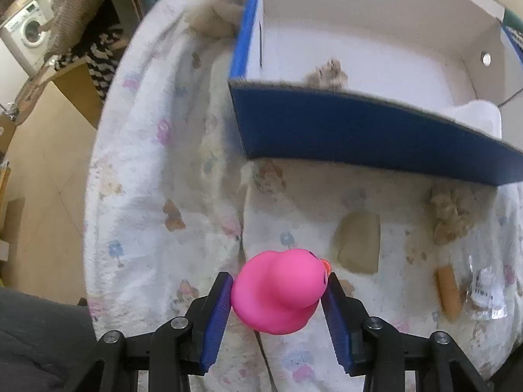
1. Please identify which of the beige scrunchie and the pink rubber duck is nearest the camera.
the pink rubber duck
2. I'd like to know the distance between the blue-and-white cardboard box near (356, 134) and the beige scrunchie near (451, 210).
about 12.5 cm
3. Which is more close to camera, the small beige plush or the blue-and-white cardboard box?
the blue-and-white cardboard box
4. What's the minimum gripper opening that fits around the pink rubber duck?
about 4.1 cm
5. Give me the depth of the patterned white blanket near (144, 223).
about 15.7 cm
